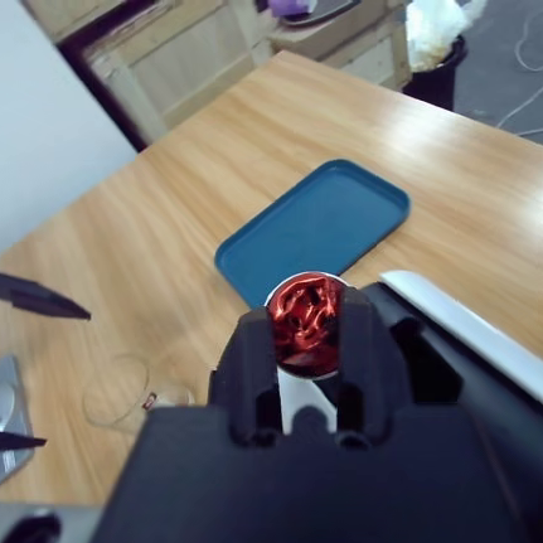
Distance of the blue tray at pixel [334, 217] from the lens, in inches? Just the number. 19.7
